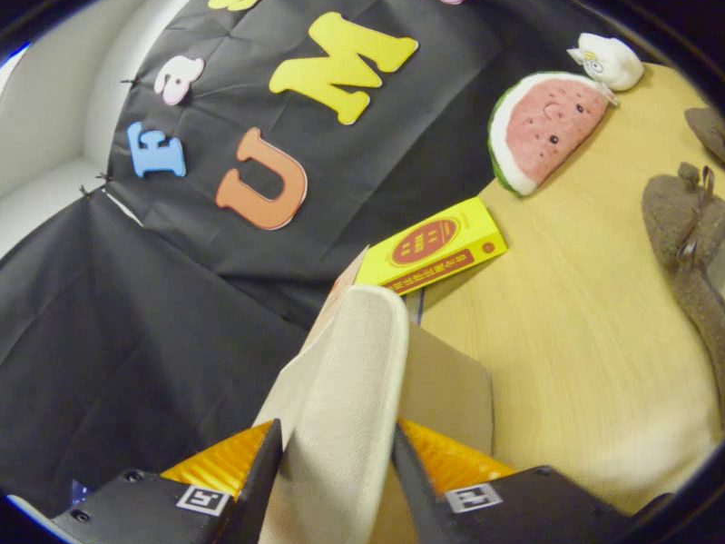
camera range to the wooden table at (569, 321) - 9.2 inches.
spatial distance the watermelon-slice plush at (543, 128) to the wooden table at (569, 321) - 13.3 inches.
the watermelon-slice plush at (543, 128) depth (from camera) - 13.2 inches.
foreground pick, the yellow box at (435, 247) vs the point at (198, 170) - The yellow box at (435, 247).
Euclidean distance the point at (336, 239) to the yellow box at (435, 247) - 18.6 inches.
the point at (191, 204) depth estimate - 37.1 inches.
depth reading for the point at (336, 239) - 35.1 inches.
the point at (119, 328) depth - 29.3 inches.
